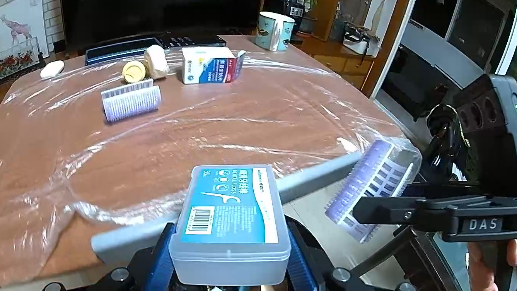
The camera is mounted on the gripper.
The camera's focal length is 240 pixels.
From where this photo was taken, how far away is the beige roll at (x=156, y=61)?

0.312 metres.

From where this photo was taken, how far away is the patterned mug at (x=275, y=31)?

0.459 metres.

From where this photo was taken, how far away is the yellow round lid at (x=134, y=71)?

0.319 metres.

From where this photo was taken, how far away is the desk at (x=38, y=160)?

0.213 metres.

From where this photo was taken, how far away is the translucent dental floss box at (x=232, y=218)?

0.111 metres.

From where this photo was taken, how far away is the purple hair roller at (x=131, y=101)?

0.258 metres.

